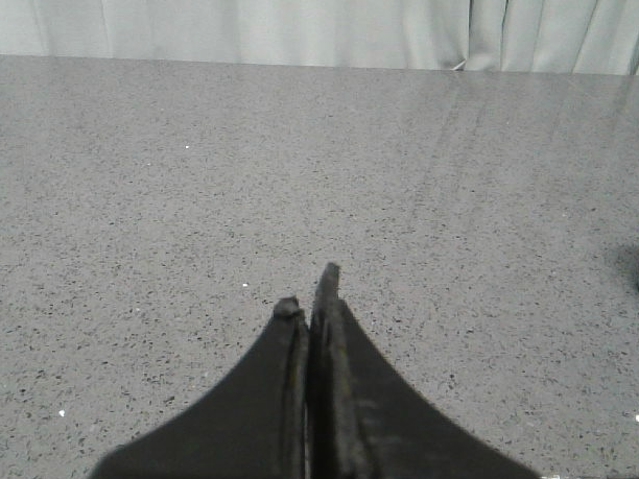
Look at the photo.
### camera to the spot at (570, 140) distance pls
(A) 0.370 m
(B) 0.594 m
B

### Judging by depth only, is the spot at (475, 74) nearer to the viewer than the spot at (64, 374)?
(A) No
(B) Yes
A

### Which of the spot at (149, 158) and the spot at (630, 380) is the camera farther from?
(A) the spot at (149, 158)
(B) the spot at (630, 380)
A

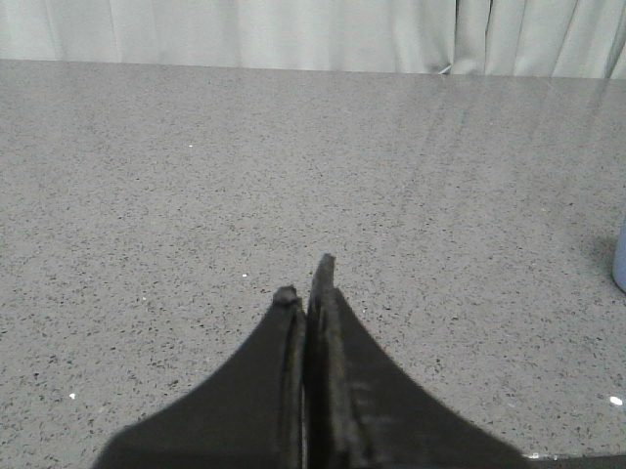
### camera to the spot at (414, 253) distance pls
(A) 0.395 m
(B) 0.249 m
A

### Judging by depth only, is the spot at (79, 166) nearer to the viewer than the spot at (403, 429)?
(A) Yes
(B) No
B

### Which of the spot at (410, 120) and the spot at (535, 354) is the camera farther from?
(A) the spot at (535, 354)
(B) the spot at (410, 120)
B

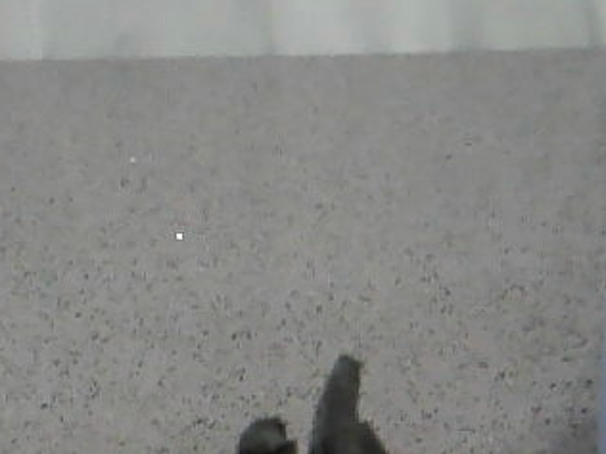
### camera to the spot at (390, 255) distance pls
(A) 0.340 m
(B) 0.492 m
B

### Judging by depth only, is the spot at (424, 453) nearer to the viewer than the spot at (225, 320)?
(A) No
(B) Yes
B

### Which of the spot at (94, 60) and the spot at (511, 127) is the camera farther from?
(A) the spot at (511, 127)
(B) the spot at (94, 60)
B

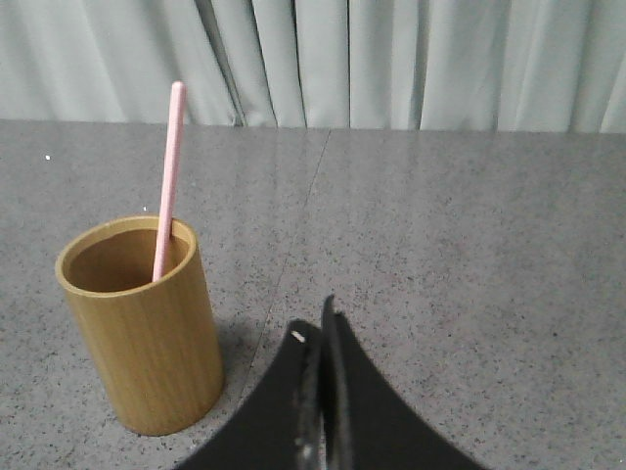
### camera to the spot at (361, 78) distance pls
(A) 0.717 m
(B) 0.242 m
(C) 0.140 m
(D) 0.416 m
A

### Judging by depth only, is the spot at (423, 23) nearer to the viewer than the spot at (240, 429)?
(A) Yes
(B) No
B

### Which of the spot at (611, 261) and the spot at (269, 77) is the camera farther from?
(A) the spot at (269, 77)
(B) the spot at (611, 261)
A

